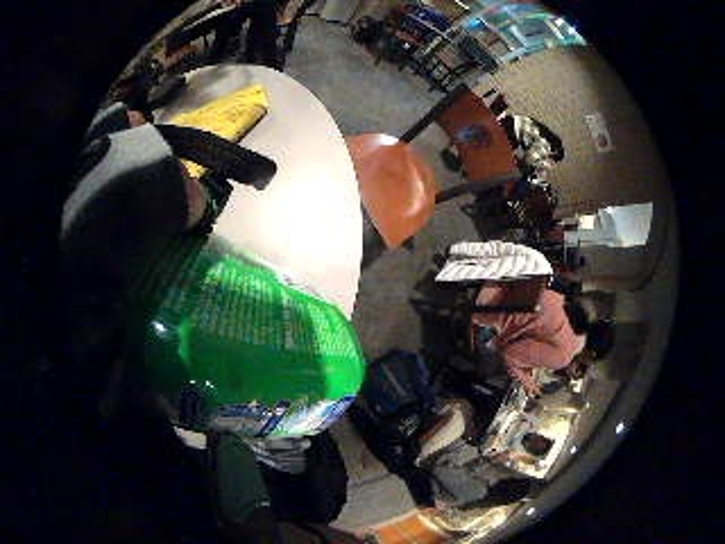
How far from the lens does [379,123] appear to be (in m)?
1.17

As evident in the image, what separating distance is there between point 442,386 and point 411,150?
186.7 cm

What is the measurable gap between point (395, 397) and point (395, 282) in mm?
768

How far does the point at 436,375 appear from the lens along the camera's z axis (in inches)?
50.12

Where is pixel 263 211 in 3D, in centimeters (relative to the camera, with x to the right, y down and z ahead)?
(-12.9, -6.2, 18.7)

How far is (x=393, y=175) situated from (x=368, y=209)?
0.20 m

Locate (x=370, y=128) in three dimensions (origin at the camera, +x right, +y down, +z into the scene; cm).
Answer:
(2.0, -107.9, 115.0)

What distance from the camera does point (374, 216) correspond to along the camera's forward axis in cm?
58.1

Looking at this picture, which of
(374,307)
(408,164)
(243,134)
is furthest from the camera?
(374,307)

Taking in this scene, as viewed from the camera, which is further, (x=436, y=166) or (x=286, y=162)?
(x=436, y=166)

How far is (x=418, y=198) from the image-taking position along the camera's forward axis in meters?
0.67

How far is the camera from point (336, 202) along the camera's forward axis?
0.23 m

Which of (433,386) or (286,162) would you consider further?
(433,386)

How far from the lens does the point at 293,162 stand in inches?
8.02

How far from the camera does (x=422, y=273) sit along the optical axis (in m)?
1.27

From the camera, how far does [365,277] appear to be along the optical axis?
1.08 metres

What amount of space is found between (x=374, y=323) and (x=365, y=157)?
3.205 ft

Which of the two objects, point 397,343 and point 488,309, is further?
point 397,343

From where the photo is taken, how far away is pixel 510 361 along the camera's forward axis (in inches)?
25.83

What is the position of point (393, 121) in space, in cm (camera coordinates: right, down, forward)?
(21.9, -122.9, 120.9)

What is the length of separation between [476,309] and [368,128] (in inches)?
58.59

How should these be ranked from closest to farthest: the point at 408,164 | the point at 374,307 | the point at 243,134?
1. the point at 243,134
2. the point at 408,164
3. the point at 374,307

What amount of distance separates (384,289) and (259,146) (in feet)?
3.44
